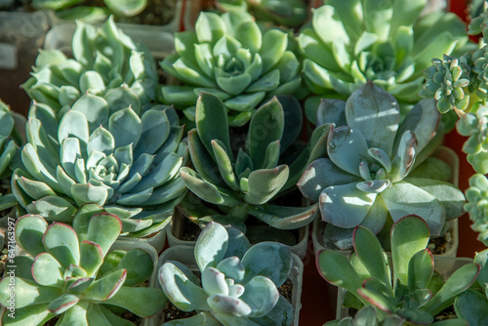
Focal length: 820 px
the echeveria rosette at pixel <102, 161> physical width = 8.4cm
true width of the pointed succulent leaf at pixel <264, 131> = 1.8cm
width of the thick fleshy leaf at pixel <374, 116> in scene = 2.7cm
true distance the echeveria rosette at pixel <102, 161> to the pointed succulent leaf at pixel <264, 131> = 8.7cm
